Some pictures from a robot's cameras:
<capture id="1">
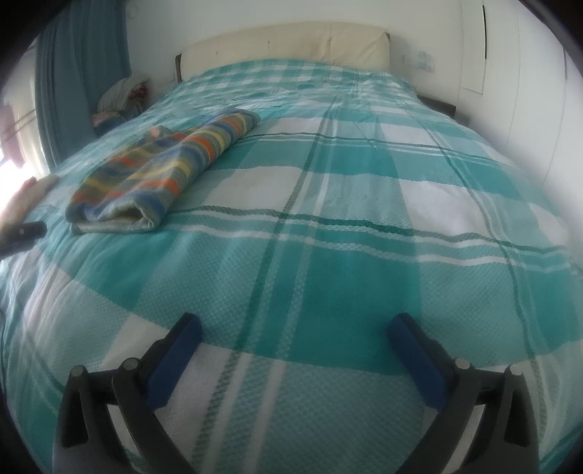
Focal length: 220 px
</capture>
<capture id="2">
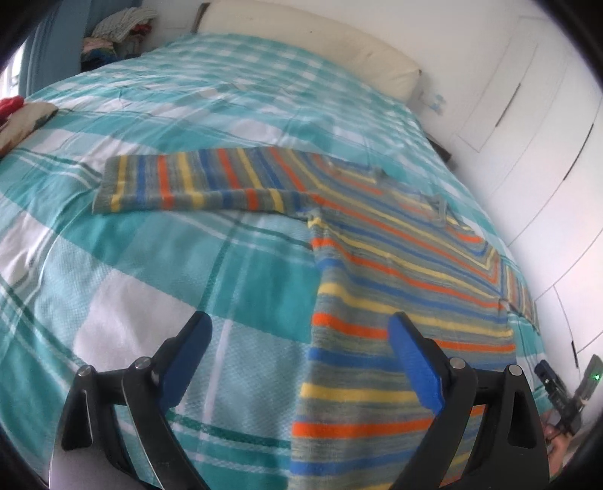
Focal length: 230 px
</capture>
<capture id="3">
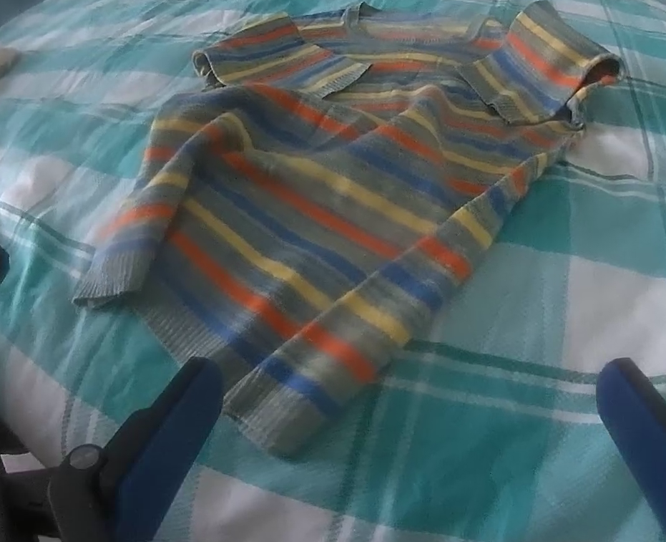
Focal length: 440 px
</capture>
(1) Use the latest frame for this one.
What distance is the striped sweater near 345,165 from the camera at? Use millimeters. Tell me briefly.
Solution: Maybe 326 millimeters.
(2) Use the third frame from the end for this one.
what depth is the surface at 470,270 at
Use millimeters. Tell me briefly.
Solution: Maybe 111 millimeters.
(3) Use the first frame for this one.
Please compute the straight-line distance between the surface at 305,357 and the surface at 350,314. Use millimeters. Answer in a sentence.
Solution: The distance is about 31 millimeters.
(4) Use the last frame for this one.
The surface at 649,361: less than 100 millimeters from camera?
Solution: No.
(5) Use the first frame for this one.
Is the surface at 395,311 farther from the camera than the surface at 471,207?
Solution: No.
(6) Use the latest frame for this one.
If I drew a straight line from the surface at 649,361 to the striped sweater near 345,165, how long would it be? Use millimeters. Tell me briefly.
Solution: 251 millimeters or so.
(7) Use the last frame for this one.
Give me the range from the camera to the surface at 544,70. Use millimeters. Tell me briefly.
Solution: About 357 millimeters.
